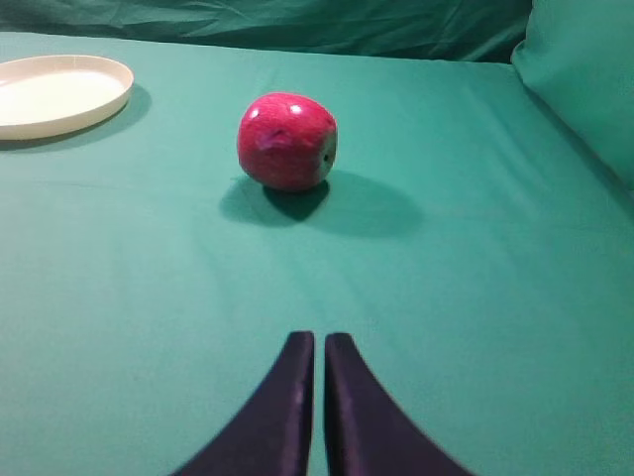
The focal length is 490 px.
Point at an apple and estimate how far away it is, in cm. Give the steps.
Position in the image: (287, 140)
Opposite edges: (237, 133), (336, 150)
Size in the image = √((336 − 237)² + (150 − 133)²) = 100 px
Real size ≈ 7.9 cm
Depth = focal length × real size / size in the image = 490 × 7.9 / 100 = 38.7 cm
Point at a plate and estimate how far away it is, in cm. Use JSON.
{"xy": [59, 93], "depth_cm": 54.9}
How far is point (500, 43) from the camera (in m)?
0.69
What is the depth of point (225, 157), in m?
0.45
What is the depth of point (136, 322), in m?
0.30
